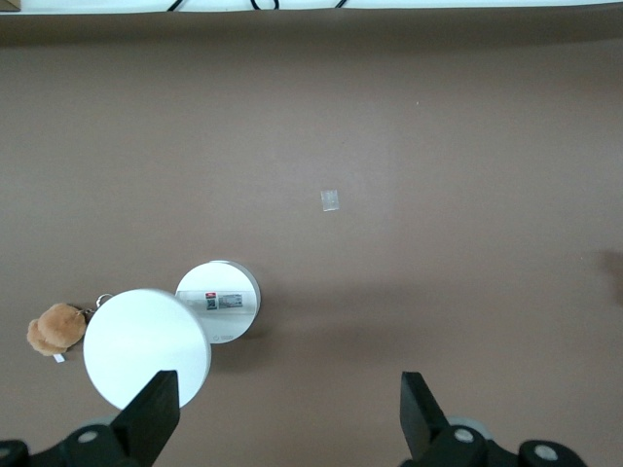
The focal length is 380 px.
Looking through the camera, the white round-based stand seen at (x=219, y=300) is about 21.4 in away.
Along the camera's viewing axis, the point at (x=346, y=89) is 22.0 in out.
Between the point at (x=310, y=211) and the point at (x=410, y=420), the nearer to the camera turns out to be the point at (x=410, y=420).
The point at (x=186, y=269) sits 22.4 in from the camera.
